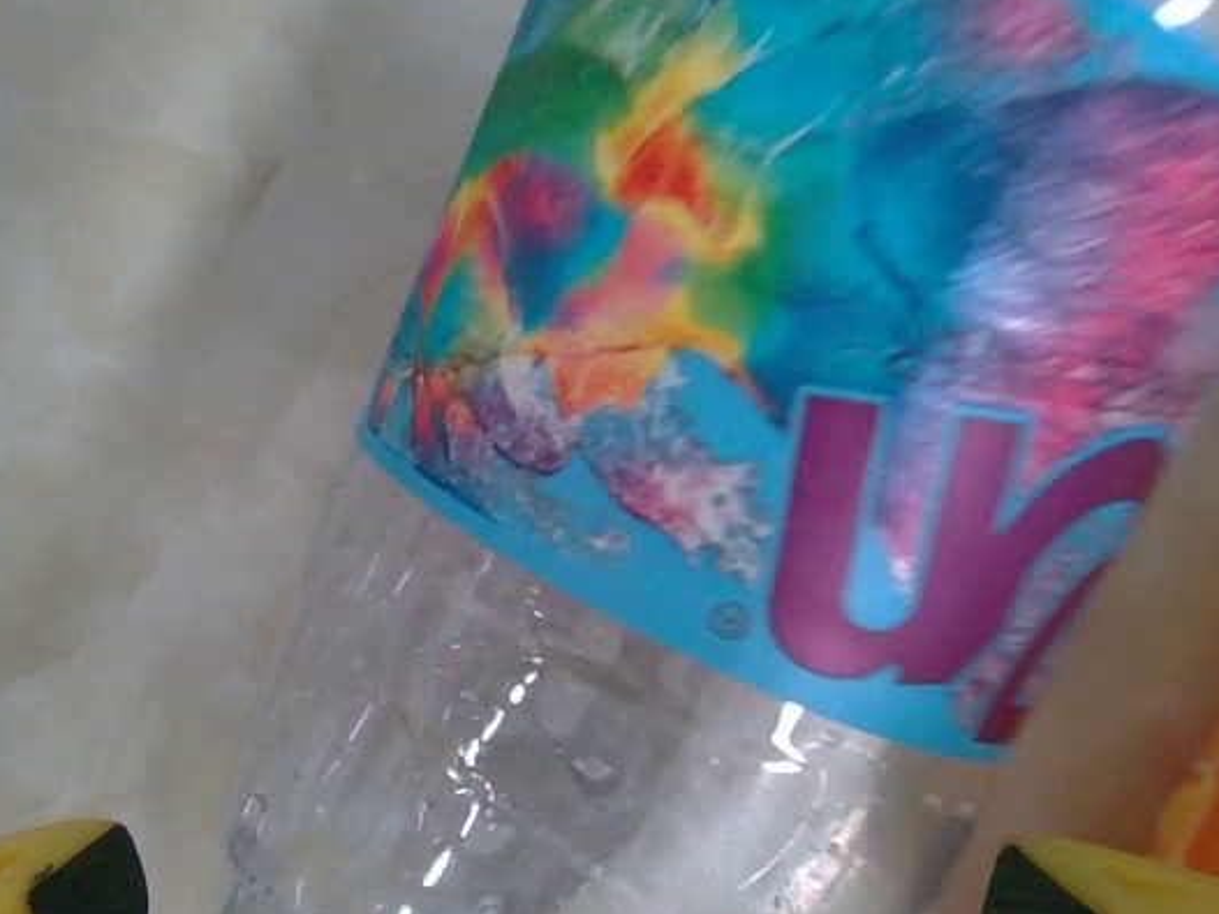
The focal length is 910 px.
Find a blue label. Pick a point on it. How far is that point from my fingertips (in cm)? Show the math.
Where the fingertips would meet: at (563, 874), depth ≈ 9.4 cm
Blue label: at (831, 301), depth ≈ 5.6 cm
Ahead = object depth − fingertip depth = 5.6 − 9.4 = -3.8 cm
Right of the fingertips ≈ 1.6 cm
Down from the fingertips ≈ -4.9 cm
Straight-line distance = √(ahead² + right² + down²) = √((-3.8)² + 1.6² + (-4.9)²) = 6.4 cm
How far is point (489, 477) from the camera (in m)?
0.066
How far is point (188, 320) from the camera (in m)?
0.125
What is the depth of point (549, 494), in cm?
6.3
